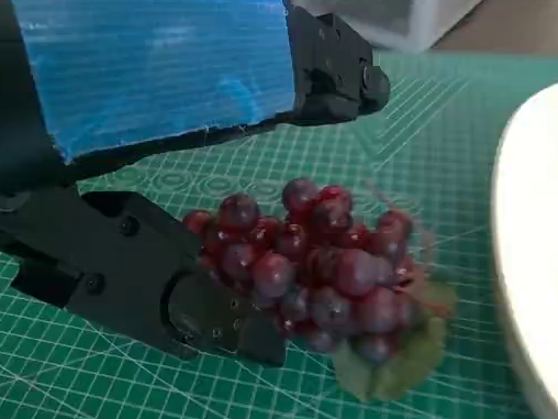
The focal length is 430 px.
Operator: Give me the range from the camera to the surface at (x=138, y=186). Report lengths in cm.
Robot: Its depth is about 28.9 centimetres.
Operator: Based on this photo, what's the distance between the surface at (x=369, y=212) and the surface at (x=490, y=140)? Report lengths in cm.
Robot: They're about 10.5 centimetres apart.
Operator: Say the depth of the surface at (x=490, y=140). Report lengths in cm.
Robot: The camera is 28.1 centimetres from the surface at (x=490, y=140).
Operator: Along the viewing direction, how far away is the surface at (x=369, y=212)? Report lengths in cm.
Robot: Around 25.3 centimetres.
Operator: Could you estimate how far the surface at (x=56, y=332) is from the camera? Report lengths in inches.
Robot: It's 8.8 inches away.
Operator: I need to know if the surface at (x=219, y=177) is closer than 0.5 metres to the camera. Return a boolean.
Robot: true
